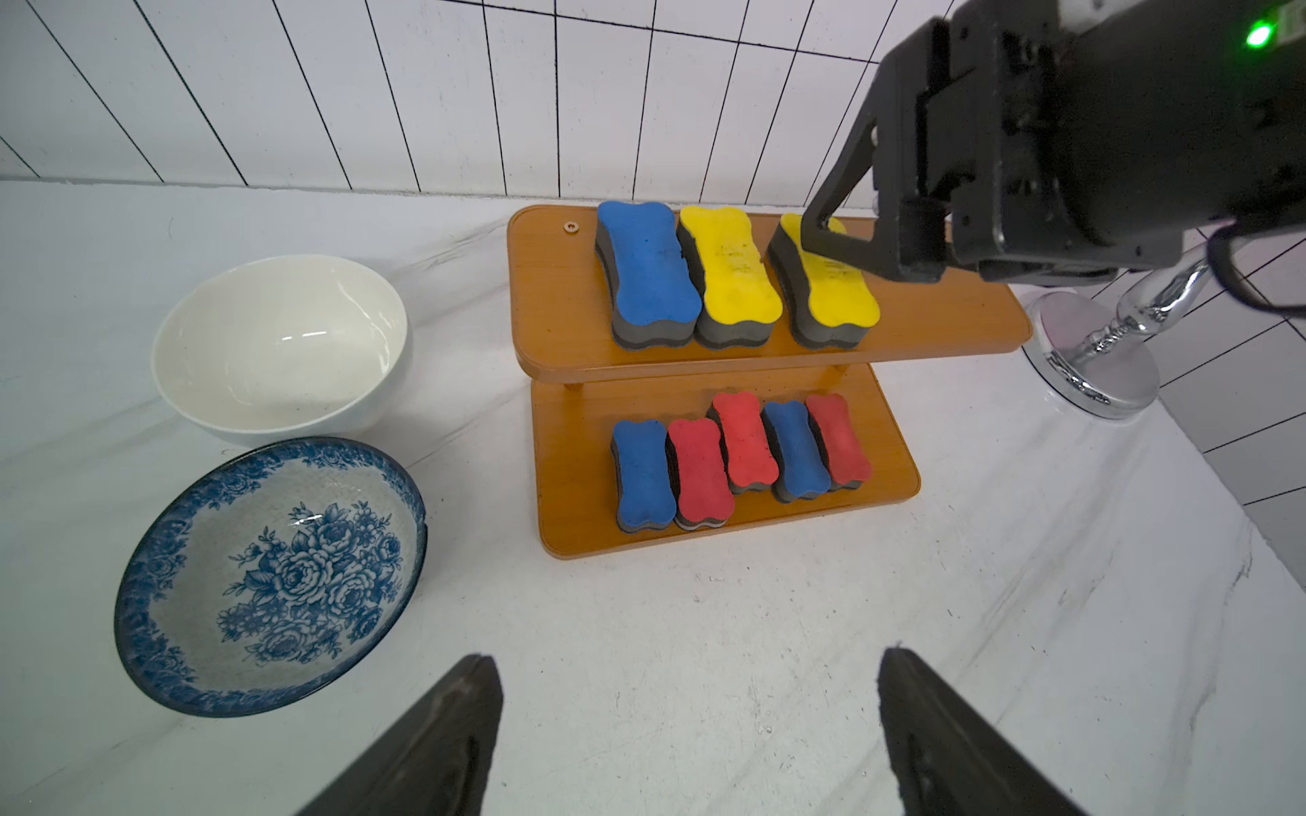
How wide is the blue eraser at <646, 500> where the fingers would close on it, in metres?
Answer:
Close to 0.033 metres.
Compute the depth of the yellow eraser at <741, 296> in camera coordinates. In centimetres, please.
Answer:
Estimated at 20.5 centimetres.
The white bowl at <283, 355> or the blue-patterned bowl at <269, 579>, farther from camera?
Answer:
The white bowl is the more distant one.
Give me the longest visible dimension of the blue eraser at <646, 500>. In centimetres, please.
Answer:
6.7 centimetres end to end.
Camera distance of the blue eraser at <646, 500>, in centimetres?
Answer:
Roughly 28.9 centimetres.
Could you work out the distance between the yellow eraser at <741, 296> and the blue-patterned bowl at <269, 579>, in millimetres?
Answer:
They're about 282 millimetres apart.
